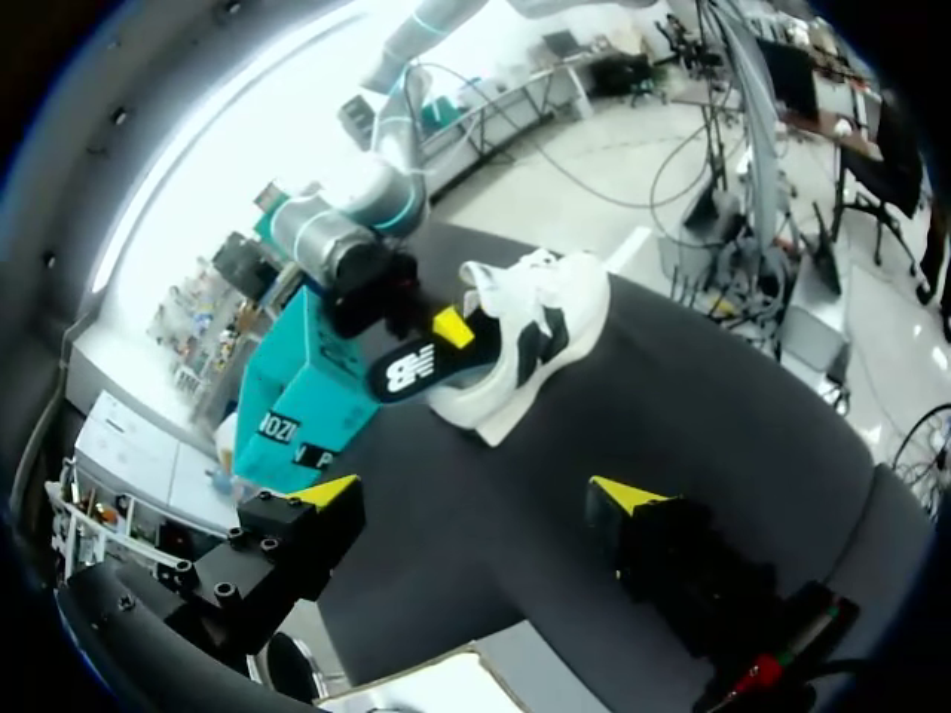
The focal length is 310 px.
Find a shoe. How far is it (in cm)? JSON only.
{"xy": [550, 303], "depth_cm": 34.7}
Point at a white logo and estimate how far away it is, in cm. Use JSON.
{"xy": [413, 367], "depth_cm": 29.4}
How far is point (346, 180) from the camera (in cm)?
34.6
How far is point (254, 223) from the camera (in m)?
2.203
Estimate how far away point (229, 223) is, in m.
2.054
